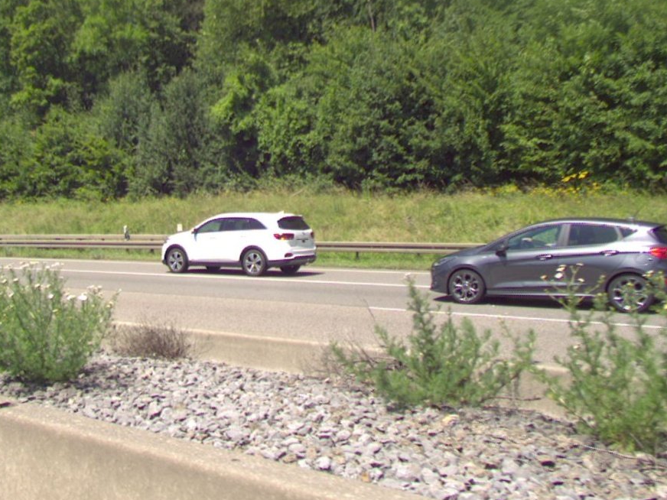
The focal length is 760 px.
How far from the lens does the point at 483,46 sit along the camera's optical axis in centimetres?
2904

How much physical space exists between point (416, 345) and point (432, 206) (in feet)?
64.3

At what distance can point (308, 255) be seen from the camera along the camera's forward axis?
19.5m

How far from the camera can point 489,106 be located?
2915 centimetres

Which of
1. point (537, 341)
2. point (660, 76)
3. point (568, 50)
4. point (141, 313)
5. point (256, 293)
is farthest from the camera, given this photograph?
point (568, 50)

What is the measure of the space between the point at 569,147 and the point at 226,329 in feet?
67.8

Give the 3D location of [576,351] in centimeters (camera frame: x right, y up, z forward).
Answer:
(257, -106, 907)

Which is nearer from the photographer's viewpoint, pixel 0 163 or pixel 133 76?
pixel 133 76

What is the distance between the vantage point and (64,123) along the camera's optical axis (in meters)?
40.3

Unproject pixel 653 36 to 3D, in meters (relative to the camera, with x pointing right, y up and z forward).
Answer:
(9.72, 6.51, 25.92)

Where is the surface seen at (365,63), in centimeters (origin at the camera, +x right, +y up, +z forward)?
(127, 765, 3265)

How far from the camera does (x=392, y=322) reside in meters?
11.4

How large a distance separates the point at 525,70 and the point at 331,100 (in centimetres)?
746

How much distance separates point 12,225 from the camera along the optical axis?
1526 inches

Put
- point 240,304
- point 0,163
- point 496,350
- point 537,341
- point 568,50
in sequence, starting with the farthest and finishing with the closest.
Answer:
point 0,163
point 568,50
point 240,304
point 537,341
point 496,350

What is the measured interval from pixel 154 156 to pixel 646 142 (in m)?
22.5

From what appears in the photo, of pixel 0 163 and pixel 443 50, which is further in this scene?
pixel 0 163

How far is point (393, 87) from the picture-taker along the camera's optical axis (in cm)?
3078

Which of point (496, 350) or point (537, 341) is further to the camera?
point (537, 341)

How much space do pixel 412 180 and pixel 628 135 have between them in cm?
741

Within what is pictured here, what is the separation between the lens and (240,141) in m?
35.3

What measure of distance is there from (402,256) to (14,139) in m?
29.5

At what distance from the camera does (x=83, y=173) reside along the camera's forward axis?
4012cm
